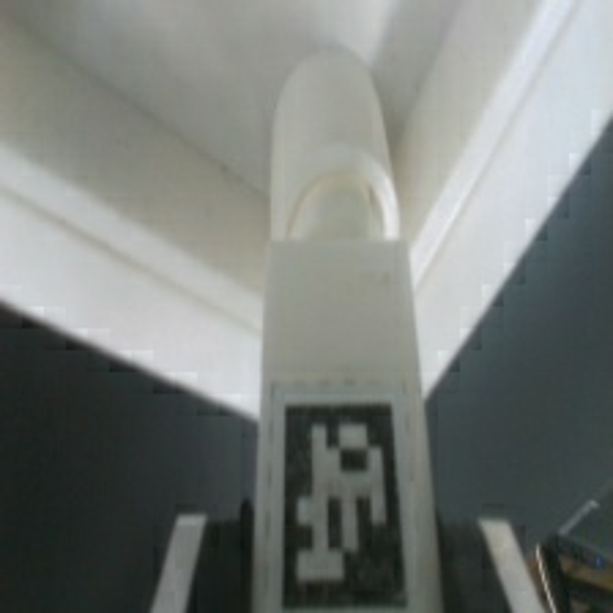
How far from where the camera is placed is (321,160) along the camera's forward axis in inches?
3.69

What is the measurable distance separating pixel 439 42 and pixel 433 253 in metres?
0.03

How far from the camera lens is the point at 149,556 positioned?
0.23 metres

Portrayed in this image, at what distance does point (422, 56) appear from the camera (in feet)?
0.40

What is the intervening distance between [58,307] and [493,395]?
0.17 metres

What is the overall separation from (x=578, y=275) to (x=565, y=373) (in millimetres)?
36

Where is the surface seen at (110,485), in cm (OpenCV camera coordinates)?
(-9.2, 4.8, 20.0)

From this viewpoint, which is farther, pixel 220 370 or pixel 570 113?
pixel 220 370

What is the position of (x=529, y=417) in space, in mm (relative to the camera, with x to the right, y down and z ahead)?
(102, 30, 202)

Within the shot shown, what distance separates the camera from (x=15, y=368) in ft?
0.53

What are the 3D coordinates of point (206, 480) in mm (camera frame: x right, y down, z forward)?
(-49, 47, 204)

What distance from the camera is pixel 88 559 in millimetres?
227

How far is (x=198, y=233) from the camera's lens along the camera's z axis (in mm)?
116

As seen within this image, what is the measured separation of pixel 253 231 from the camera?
0.419 feet

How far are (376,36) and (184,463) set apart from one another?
0.14 m

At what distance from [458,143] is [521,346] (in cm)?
9.6

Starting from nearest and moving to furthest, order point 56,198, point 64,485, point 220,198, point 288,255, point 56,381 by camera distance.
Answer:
point 288,255 < point 56,198 < point 220,198 < point 56,381 < point 64,485

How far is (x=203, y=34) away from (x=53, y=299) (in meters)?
0.06

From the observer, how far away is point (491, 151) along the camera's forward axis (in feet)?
0.34

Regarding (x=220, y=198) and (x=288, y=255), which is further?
(x=220, y=198)

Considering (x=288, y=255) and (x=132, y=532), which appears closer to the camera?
(x=288, y=255)

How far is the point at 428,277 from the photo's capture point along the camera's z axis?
12.0 centimetres

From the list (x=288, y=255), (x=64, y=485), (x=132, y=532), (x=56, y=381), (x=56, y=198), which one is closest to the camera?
(x=288, y=255)
